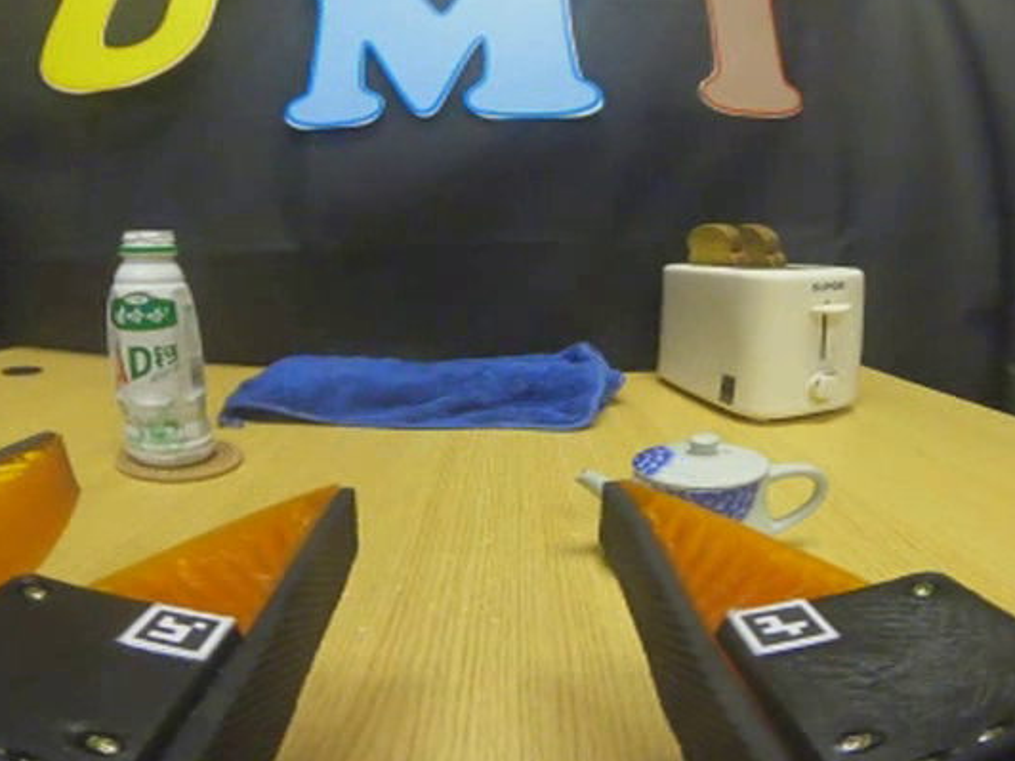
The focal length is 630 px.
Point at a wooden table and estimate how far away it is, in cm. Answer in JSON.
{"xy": [474, 603], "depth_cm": 23.8}
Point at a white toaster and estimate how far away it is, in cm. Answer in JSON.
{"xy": [758, 336], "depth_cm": 45.8}
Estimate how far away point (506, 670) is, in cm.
18.8
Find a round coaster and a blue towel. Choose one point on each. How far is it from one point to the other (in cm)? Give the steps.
Round coaster: at (178, 464), depth ≈ 39.2 cm
Blue towel: at (424, 390), depth ≈ 54.3 cm
Gap in the image plane ≈ 17.3 cm
Depth gap = 54.3 − 39.2 = 15.1 cm
Straight-line distance = √(gap in the image plane² + depth gap²) = √(17.3² + 15.1²) = 23.0 cm
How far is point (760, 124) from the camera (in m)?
0.646
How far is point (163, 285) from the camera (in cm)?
37.0
